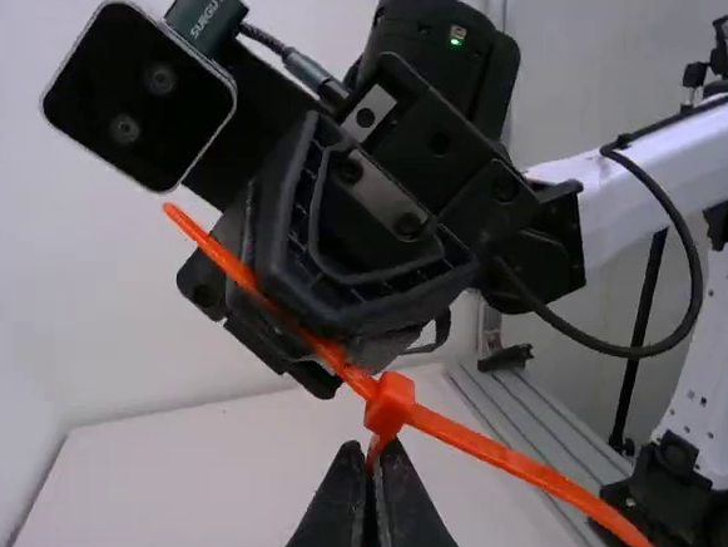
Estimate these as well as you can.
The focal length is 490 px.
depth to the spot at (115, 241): 772 mm.
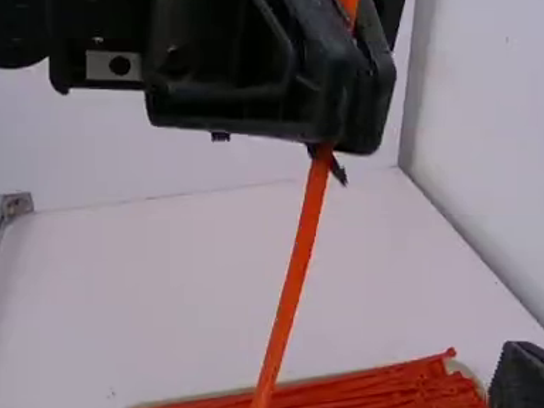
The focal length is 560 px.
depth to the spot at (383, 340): 646 mm.
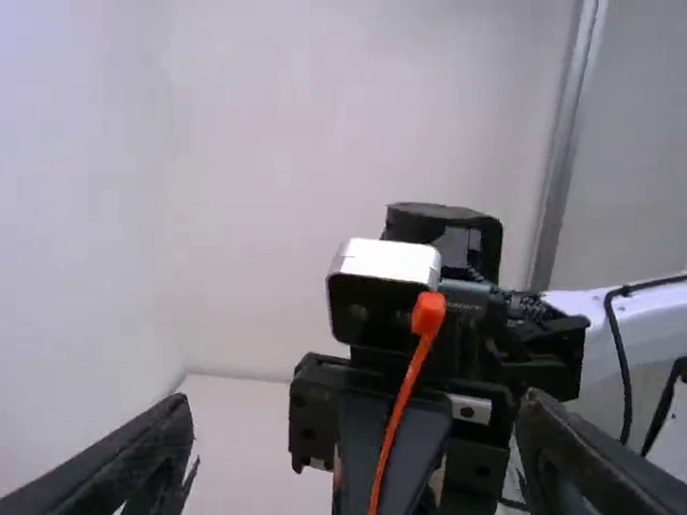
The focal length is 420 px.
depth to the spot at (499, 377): 255 mm.
